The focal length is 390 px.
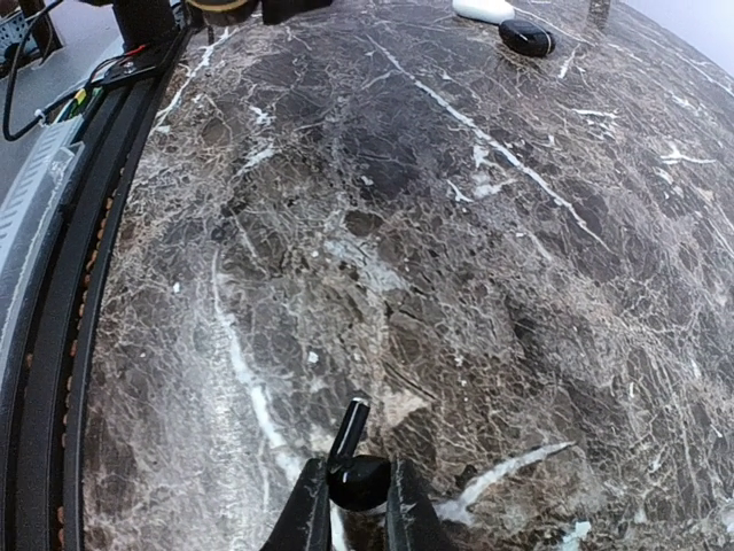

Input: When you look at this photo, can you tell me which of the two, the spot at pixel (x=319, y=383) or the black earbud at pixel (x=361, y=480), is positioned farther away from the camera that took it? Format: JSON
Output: {"answer": "spot at pixel (x=319, y=383)"}
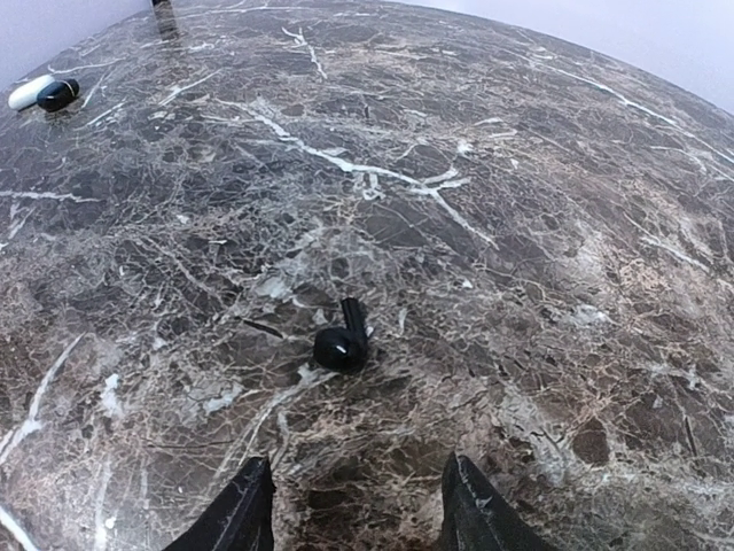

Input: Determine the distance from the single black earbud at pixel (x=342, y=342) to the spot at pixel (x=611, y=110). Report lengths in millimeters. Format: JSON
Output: {"answer_mm": 298}
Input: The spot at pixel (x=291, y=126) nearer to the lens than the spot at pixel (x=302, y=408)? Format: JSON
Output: {"answer": false}
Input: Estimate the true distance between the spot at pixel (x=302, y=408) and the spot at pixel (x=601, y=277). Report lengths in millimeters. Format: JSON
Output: {"answer_mm": 139}
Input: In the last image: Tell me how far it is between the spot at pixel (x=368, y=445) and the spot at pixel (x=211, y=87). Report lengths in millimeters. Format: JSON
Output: {"answer_mm": 290}
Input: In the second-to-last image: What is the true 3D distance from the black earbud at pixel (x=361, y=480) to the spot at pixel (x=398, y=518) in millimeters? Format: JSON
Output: {"answer_mm": 17}
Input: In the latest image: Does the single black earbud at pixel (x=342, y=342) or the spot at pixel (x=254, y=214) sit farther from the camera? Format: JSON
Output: {"answer": "spot at pixel (x=254, y=214)"}
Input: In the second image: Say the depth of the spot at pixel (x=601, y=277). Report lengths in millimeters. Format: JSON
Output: {"answer_mm": 155}
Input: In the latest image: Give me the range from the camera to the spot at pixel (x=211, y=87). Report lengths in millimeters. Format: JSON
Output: {"answer_mm": 280}
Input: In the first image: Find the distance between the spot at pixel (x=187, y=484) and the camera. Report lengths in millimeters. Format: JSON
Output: {"answer_mm": 114}
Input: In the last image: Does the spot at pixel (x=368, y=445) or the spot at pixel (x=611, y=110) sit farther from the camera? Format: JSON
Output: {"answer": "spot at pixel (x=611, y=110)"}
